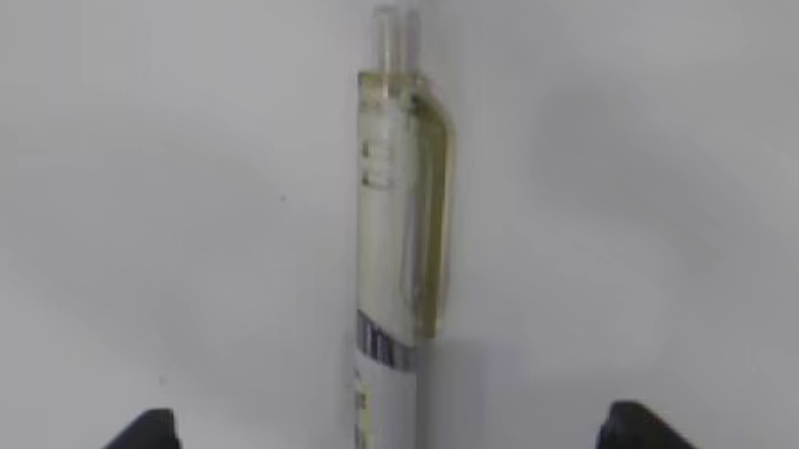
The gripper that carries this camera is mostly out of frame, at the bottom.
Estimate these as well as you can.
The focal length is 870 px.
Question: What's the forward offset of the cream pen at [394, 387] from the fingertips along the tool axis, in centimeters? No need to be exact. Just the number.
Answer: 4

